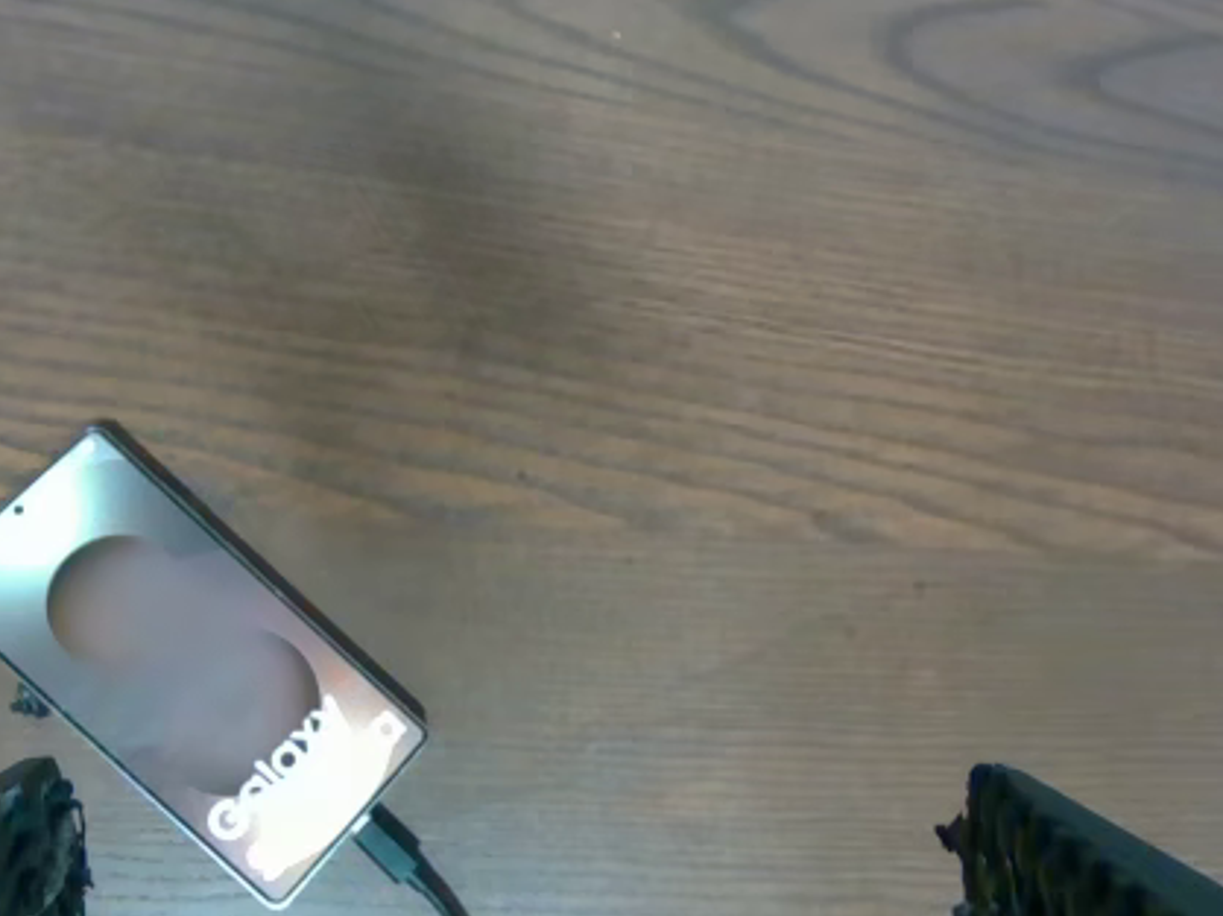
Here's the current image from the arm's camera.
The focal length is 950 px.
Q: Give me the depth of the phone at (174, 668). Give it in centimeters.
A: 32.8cm.
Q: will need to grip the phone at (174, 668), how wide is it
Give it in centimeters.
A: 8.2cm.
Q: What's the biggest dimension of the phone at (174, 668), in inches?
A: 6.4in.
